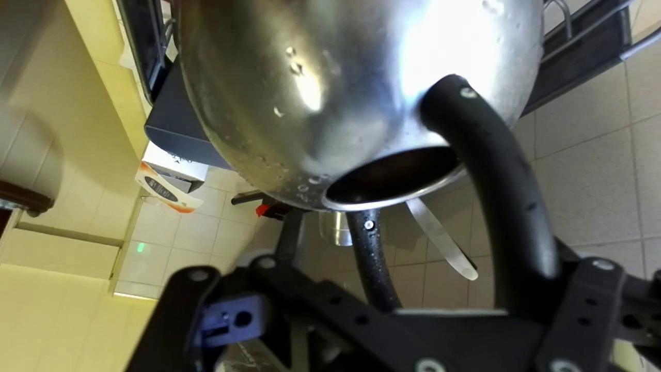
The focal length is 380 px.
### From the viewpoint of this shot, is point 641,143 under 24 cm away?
no

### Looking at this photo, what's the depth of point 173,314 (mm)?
roughly 92 mm

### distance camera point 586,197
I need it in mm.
roughly 380 mm

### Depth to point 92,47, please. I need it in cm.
roughly 52.6 cm

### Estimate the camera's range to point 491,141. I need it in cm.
roughly 10.1 cm

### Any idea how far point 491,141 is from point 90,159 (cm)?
roughly 122.8 cm

